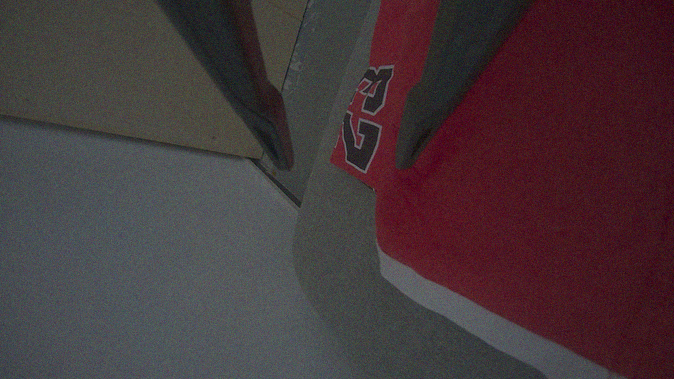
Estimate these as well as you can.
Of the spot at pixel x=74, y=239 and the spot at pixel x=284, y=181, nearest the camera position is the spot at pixel x=74, y=239.
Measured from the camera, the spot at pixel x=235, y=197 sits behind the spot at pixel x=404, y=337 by 431 mm.
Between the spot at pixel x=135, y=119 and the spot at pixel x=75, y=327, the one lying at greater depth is the spot at pixel x=135, y=119.
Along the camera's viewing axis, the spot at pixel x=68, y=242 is 362 mm out.
